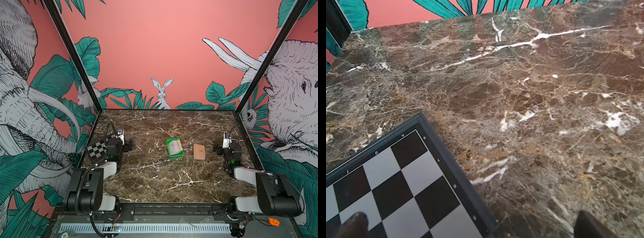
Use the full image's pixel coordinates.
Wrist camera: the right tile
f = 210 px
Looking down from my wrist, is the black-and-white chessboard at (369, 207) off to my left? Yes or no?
yes
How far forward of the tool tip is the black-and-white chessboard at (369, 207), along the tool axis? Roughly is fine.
5cm
